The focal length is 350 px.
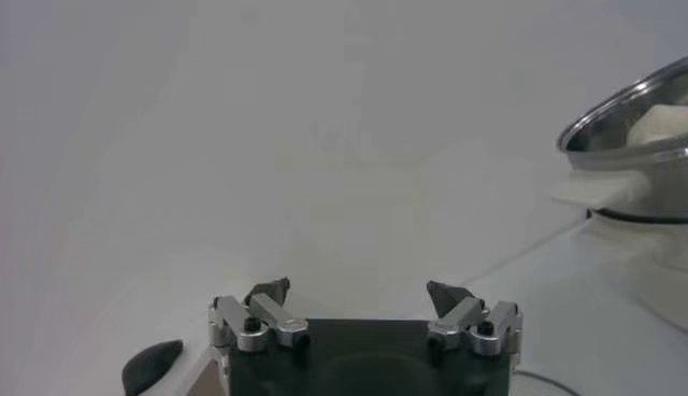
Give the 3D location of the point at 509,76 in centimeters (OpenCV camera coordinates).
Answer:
(27.7, -20.7, 59.6)

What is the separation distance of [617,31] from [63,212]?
3.358 ft

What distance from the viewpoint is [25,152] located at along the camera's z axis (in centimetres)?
61.7

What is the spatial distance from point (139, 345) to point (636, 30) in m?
1.083

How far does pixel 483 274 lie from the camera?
0.663 meters

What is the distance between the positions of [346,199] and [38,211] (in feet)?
1.874

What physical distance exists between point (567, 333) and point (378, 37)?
0.512 m

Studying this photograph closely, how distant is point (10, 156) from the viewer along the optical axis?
2.018 feet

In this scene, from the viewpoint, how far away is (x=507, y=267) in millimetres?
640

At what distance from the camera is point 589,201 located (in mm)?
300

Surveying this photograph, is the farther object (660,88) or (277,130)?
(277,130)

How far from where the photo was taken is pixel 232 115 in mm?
616

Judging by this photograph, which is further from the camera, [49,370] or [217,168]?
[49,370]

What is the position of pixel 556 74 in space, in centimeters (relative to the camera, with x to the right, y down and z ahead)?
(35.7, -21.1, 59.4)

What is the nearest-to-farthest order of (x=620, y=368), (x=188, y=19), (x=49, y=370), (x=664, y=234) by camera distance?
(x=664, y=234)
(x=620, y=368)
(x=188, y=19)
(x=49, y=370)

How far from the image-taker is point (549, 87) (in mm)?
598

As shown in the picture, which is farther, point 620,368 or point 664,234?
point 620,368

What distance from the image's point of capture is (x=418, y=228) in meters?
0.656

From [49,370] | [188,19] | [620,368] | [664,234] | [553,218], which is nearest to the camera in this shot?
[664,234]

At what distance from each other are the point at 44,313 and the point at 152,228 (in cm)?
29.6

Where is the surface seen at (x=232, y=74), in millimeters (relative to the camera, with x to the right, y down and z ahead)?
(-193, -212, 600)

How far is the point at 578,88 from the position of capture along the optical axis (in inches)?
23.49

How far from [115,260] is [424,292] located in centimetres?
60.1
